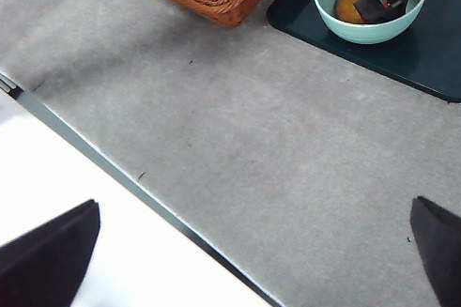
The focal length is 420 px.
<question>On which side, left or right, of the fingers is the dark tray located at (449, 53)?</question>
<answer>right</answer>
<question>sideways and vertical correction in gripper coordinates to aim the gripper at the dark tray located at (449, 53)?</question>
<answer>207 millimeters right, then 37 millimeters down</answer>
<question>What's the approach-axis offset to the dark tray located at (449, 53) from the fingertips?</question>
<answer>340 millimeters</answer>
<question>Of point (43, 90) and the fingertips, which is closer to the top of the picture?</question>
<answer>point (43, 90)</answer>
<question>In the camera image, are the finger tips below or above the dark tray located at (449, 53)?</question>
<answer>below</answer>
